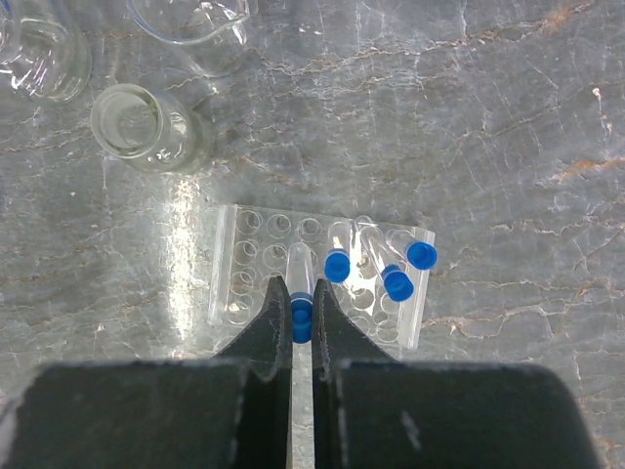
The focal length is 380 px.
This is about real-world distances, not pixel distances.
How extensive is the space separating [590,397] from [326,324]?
0.948 ft

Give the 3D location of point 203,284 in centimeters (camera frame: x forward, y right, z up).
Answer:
(26.9, -7.5, -3.5)

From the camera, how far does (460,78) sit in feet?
0.832

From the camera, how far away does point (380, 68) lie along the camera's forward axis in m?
0.253

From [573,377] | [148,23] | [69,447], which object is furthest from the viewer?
[573,377]

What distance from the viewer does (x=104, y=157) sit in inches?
10.19

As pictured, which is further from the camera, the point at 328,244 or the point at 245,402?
the point at 328,244

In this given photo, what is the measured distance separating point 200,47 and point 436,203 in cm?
19.0

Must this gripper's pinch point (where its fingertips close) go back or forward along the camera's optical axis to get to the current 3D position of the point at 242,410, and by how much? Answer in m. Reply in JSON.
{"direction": "back", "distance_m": 0.114}

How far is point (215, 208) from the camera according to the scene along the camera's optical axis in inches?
10.35

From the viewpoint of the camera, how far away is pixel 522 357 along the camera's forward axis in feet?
0.905

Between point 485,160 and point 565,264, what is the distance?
94 mm

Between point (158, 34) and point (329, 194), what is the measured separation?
6.08 inches

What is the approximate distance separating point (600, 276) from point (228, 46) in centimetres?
30.4

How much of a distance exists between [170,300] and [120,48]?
0.173 metres

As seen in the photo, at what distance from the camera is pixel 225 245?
0.872 ft

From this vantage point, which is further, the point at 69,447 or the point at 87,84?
the point at 87,84

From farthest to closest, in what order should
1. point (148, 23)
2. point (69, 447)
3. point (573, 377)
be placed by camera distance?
point (573, 377) → point (148, 23) → point (69, 447)

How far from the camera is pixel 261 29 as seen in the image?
25.0cm

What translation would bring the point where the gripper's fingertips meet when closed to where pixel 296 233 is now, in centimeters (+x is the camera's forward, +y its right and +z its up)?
(11.5, -0.8, 2.2)

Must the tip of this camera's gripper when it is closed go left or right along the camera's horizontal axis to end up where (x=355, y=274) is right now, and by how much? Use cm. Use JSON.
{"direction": "right", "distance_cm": 3.3}

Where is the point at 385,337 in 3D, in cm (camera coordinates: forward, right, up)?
(27.3, 5.3, -7.3)

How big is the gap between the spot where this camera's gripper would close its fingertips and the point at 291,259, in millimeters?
114

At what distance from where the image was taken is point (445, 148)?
0.259 m

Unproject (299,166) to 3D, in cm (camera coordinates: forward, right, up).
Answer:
(26.0, -0.8, 4.7)

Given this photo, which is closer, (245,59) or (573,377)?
(245,59)

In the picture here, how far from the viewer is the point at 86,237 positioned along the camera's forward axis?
265 millimetres
